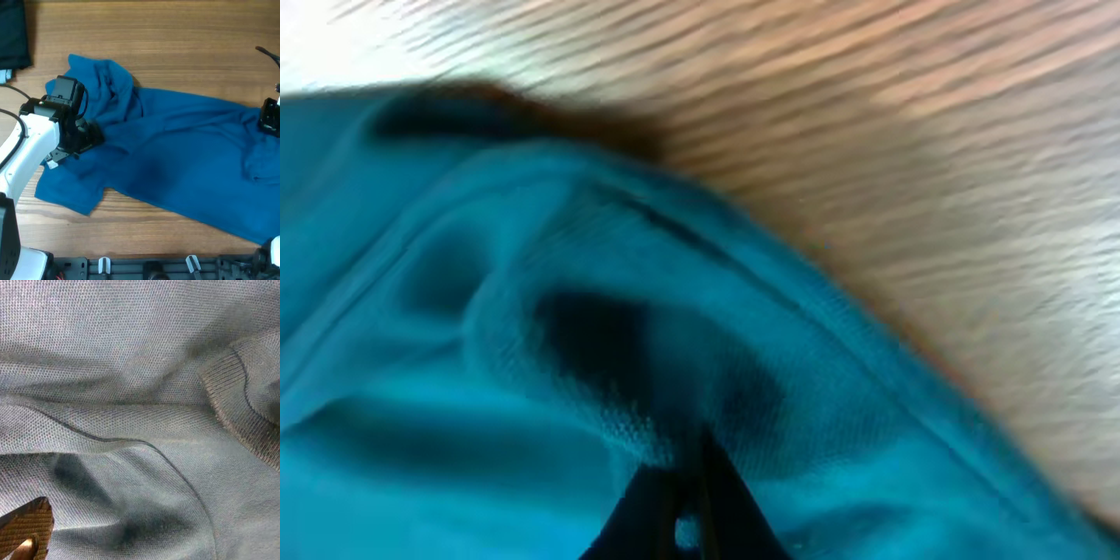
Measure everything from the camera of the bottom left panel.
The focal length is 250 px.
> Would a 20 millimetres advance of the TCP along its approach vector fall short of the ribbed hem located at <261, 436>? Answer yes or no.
yes
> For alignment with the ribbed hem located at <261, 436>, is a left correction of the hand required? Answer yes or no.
no
